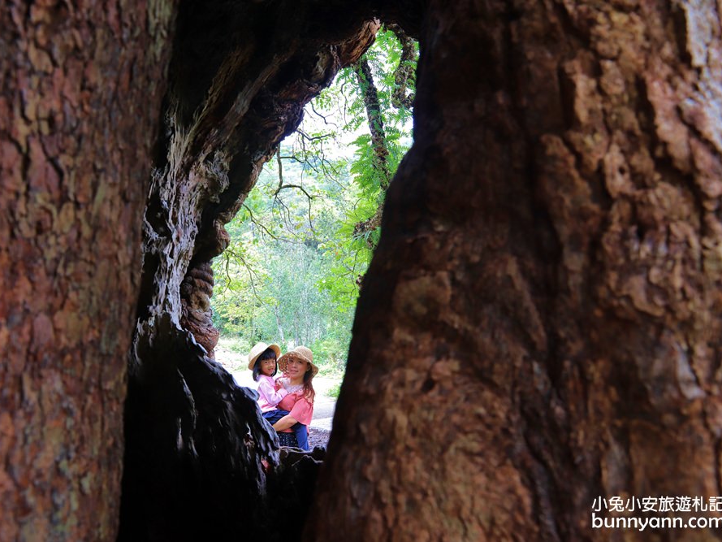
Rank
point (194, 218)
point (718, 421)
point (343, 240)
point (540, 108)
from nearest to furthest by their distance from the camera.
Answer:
point (718, 421) < point (540, 108) < point (194, 218) < point (343, 240)

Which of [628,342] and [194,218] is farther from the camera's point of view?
[194,218]

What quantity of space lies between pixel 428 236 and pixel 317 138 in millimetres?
4457

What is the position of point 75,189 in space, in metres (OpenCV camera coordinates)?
(-0.65, -0.18, 1.30)

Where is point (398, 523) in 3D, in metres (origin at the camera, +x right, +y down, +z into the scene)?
(0.08, 0.56, 1.28)

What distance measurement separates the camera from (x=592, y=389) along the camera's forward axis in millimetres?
1270

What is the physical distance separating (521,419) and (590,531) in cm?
26

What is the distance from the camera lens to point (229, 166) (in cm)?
368

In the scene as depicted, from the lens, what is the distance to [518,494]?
1.28 meters

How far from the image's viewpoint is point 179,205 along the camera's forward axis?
296 centimetres

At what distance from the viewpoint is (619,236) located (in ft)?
4.18

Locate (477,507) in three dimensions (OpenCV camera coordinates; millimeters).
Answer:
(257, 521, 1283)

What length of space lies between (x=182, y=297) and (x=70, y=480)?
2932 millimetres

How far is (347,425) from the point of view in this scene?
143 centimetres

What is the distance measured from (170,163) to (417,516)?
6.23ft

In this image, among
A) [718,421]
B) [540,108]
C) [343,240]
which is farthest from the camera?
[343,240]

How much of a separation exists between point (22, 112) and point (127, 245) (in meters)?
0.38

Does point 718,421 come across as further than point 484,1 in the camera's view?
No

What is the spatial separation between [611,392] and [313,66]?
262cm

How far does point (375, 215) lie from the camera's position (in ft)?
16.2

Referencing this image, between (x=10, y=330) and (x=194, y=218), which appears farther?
(x=194, y=218)

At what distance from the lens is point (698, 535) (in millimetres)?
1156

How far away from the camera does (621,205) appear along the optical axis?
1.29m
